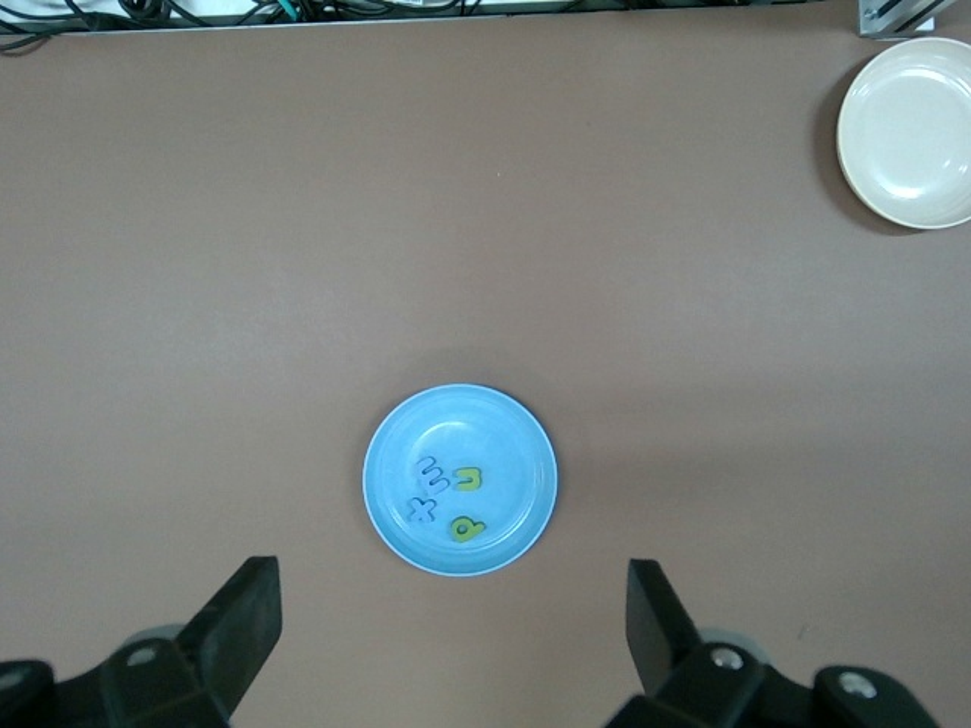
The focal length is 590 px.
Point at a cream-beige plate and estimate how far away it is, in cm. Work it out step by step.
Pixel: (911, 137)
Opposite edges: (903, 43), (903, 226)
Apparent span = 226 - 43 = 183 px
Actual span: about 19.6 cm
Distance from the camera = focal length * actual span / apparent span = 590 * 19.6 / 183 = 63.2 cm
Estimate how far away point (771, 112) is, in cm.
63.7
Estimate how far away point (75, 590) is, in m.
0.618
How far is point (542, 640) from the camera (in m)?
0.636
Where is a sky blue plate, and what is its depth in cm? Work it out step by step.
Pixel: (509, 440)
Opposite edges: (363, 480), (557, 480)
Apparent span = 557 - 363 = 194 px
Actual span: about 20.0 cm
Distance from the camera = focal length * actual span / apparent span = 590 * 20.0 / 194 = 60.8 cm
